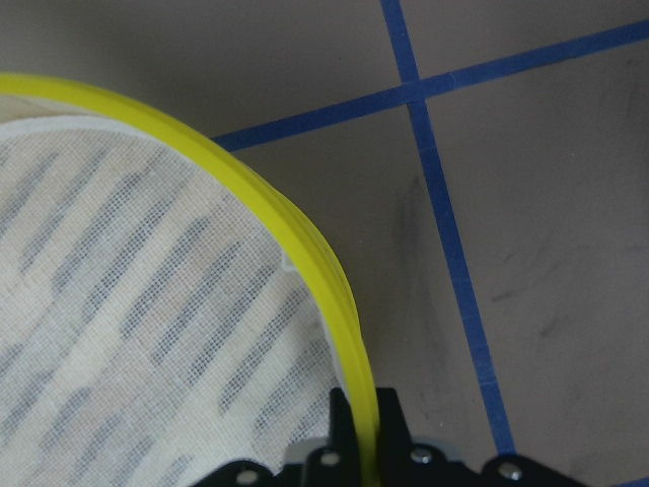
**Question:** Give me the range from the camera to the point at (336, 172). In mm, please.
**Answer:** 254 mm.

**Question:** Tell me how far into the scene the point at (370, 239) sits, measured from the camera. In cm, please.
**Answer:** 25.4 cm.

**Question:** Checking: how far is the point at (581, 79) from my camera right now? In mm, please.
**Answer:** 252 mm.

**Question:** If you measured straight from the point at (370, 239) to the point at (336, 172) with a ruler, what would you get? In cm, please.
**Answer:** 4.1 cm.

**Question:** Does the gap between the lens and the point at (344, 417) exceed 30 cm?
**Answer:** No.

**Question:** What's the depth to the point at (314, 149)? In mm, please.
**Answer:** 254 mm.

